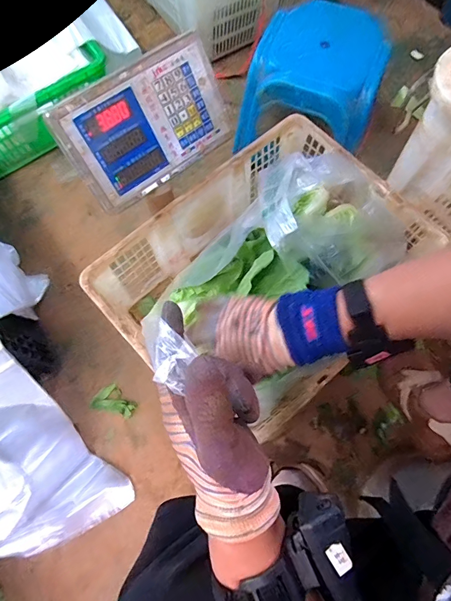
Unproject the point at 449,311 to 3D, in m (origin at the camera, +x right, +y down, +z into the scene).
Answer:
(0.191, 0.010, 0.315)

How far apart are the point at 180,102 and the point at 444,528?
579 mm

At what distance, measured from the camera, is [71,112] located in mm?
454

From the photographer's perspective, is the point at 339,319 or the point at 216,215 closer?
the point at 339,319

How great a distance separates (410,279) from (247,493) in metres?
0.23

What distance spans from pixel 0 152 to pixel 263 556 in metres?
0.95

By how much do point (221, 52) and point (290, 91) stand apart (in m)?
0.44

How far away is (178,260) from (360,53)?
0.51 m

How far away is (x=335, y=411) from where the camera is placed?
733 mm

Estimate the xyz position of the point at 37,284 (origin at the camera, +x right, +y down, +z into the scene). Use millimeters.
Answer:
(-397, -35, 778)

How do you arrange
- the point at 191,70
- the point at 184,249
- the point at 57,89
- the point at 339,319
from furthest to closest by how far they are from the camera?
the point at 57,89 > the point at 184,249 > the point at 191,70 > the point at 339,319

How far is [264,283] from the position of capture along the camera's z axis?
490 mm

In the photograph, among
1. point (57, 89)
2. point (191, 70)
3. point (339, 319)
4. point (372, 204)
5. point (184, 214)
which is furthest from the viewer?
point (57, 89)

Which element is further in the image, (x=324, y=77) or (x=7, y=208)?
(x=7, y=208)

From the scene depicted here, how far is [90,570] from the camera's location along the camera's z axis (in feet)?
2.12

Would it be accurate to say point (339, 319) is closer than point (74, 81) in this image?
Yes

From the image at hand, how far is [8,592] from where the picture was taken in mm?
636

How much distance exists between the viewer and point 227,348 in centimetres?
39.3

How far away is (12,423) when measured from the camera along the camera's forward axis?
22.83 inches

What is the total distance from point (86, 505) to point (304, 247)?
0.57 m

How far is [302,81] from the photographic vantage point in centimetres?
68.3

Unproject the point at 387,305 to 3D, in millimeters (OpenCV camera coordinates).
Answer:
(151, 5, 343)

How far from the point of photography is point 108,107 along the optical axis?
1.563 ft
